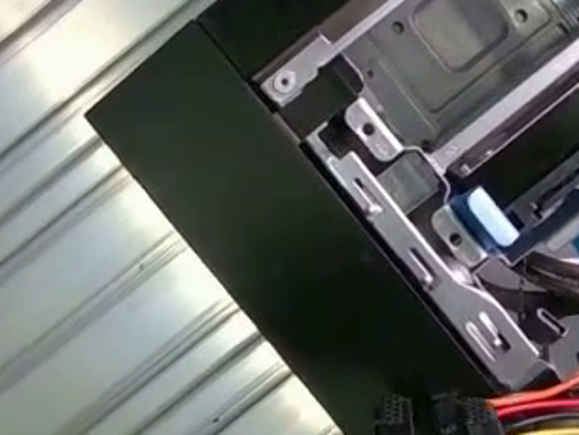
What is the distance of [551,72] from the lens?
187 millimetres

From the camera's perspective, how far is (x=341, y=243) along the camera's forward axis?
0.592 feet

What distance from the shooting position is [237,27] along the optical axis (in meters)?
0.18

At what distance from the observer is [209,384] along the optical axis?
375 millimetres

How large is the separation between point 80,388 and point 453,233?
0.25 m

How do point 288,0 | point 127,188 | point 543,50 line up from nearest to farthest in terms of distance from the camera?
point 288,0, point 543,50, point 127,188

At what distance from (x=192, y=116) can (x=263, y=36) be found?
1.00 inches

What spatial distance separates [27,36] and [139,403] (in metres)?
0.18

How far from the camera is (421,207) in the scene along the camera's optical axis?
0.20 metres

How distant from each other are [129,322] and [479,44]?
8.34 inches

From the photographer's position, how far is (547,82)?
0.19 metres

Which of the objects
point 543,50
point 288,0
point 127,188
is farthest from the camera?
point 127,188

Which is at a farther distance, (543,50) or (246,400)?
(246,400)

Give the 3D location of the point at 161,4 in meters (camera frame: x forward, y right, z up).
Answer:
(0.356, -0.060, 0.101)

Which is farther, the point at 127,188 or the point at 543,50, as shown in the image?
the point at 127,188

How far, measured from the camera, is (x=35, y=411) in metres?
0.39

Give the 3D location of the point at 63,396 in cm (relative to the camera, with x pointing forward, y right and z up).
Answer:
(38.5, -10.6, -8.4)

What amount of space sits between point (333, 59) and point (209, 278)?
0.21m

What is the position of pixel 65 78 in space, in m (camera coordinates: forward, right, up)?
(0.366, -0.105, 0.067)

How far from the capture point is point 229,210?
182 mm

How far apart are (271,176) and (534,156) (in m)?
0.07

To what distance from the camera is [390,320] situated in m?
0.18

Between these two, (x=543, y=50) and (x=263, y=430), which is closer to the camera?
(x=543, y=50)
